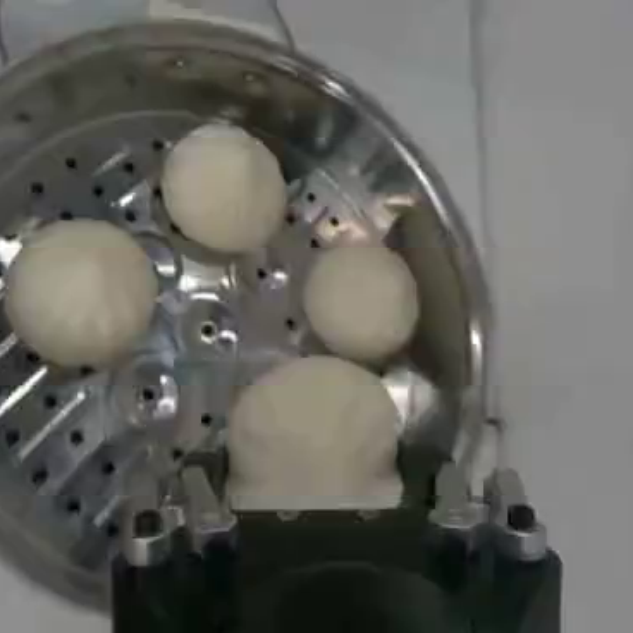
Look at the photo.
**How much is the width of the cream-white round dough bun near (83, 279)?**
7.1 cm

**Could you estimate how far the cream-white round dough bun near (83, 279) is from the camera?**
27.1 cm

